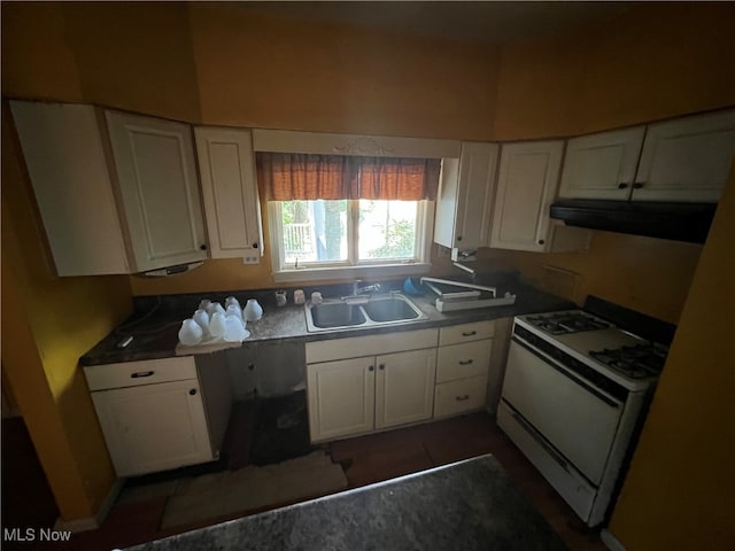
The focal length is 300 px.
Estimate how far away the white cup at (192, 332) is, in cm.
155.0
